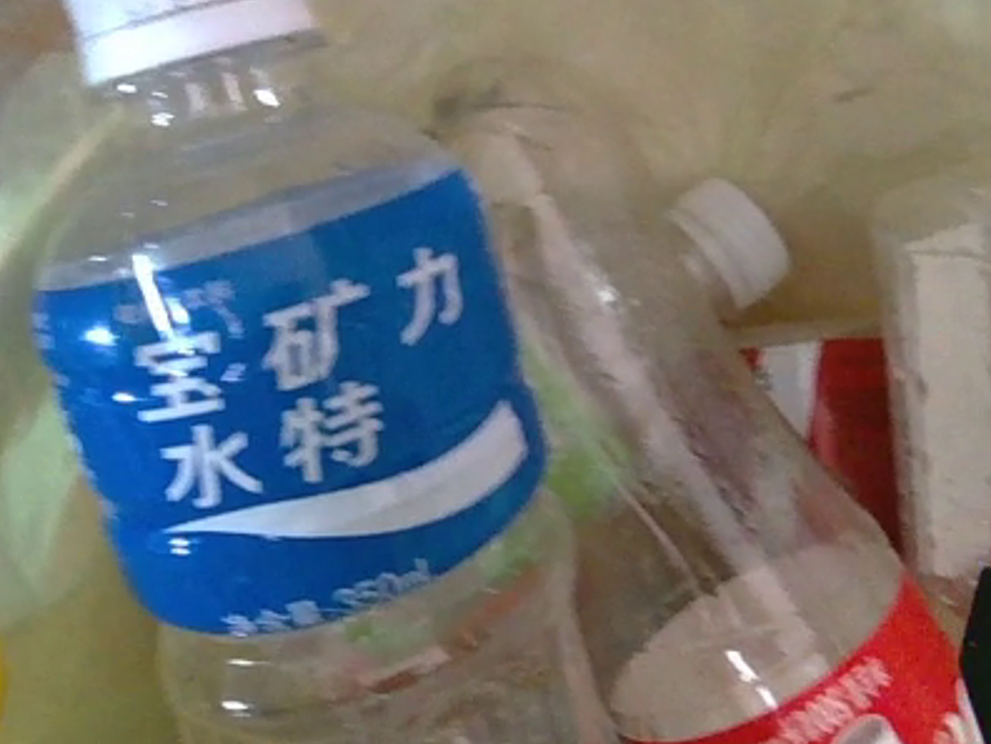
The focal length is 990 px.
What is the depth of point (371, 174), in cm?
13.0
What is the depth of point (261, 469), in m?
0.122
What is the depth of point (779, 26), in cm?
21.2
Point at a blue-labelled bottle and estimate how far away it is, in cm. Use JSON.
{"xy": [274, 326], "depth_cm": 11.9}
